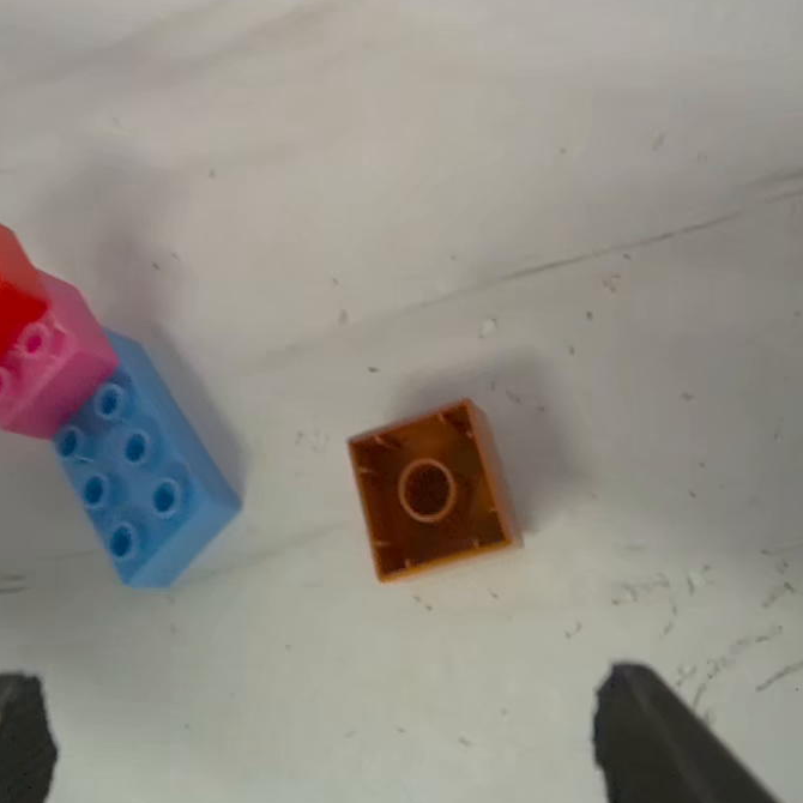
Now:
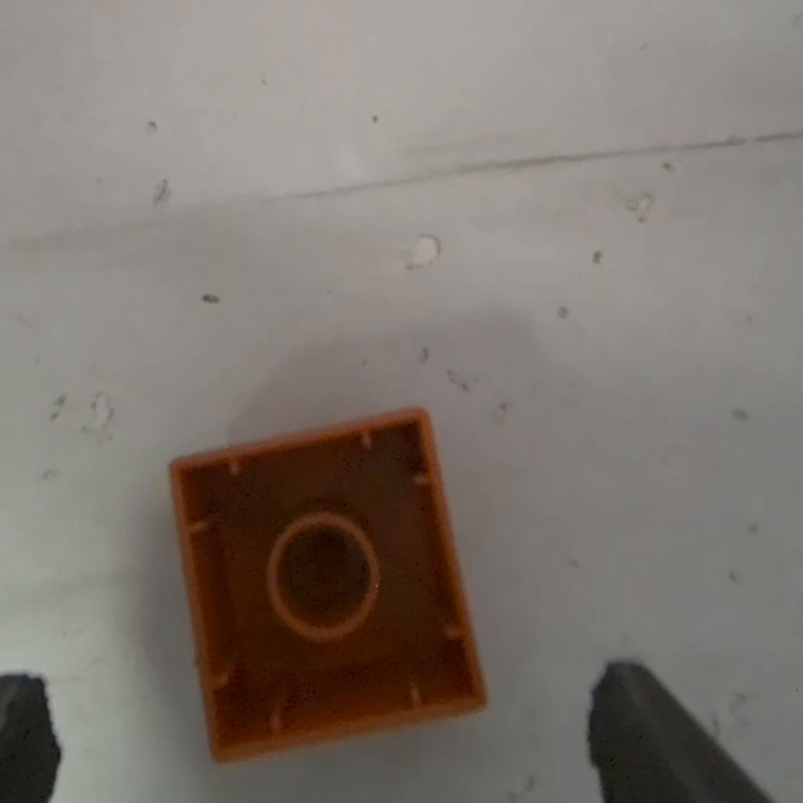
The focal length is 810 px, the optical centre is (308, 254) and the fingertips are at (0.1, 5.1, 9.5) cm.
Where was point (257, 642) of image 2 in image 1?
[398, 526]
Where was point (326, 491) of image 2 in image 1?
[426, 449]
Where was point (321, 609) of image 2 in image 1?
[427, 506]
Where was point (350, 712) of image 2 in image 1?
[445, 554]
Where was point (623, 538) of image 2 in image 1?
[619, 477]
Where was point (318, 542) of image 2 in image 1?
[423, 473]
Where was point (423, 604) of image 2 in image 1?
[477, 498]
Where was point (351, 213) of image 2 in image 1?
[444, 312]
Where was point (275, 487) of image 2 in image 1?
[400, 449]
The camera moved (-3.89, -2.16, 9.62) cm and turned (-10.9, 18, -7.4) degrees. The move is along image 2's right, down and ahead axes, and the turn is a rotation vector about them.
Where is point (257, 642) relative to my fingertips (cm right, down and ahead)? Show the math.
Same point in image 1: (398, 526)
Lens distortion: small
Without the rotation = (398, 526) rotated by (10.9, -18, 7.4) degrees = (117, 359)
Shift in y = 359 − 642 = -283 px
Pixels from centre = 359 − 254 = 105 px
Depth = (focal length × move down − pixels from centre × move ahead) / shift = (810 × (-2.16) − 105 × 9.62) / (-283) = (-1749.6 − 1010.1) / (-283) = -2759.7 / (-283) = 9.8 cm
Right of the camera ≈ -0.6 cm
Down from the camera ≈ 4.4 cm
From the fingertips = (right, down, depth) − fingertips = (-0.6, 4.4, 9.8) − (0.1, 5.1, 9.5) = (-0.7, -0.7, 0.3) cm
Between the fingers? maybe
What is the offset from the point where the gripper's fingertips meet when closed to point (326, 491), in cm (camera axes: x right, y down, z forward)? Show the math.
Same point in image 1: (426, 449)
Lens distortion: small
Without the rotation = (426, 449) rotated by (10.9, -18, 7.4) degrees = (154, 288)
Shift in y = 288 − 491 = -203 px
Pixels from centre = 288 − 254 = 34 px
Depth = (focal length × move down − pixels from centre × move ahead) / shift = (810 × (-2.16) − 34 × 9.62) / (-203) = (-1749.6 − 327.08) / (-203) = -2076.68 / (-203) = 10.2 cm
Right of the camera ≈ 0.2 cm
Down from the camera ≈ 2.8 cm
From the fingertips = (right, down, depth) − fingertips = (0.2, 2.8, 10.2) − (0.1, 5.1, 9.5) = (0.1, -2.3, 0.7) cm
Between the fingers? no
